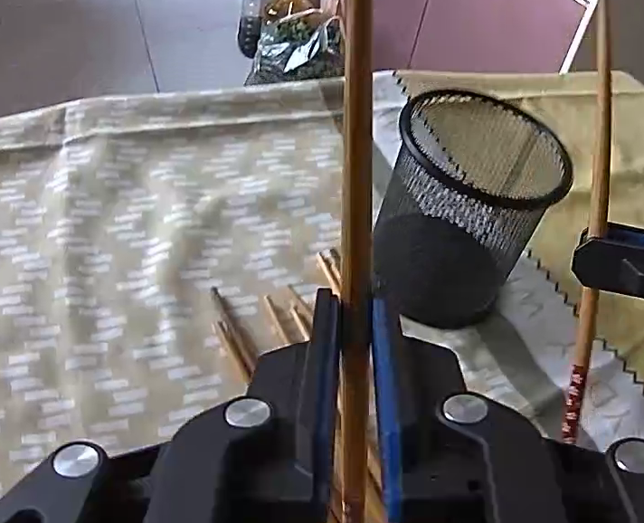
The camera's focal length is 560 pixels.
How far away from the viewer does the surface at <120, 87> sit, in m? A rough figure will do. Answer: 1.60
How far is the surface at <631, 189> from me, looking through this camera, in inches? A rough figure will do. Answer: 16
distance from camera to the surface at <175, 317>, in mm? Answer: 271
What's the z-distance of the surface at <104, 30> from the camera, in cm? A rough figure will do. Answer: 181
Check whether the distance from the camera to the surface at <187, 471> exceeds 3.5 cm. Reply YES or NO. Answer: YES
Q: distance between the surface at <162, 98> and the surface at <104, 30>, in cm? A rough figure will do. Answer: 175
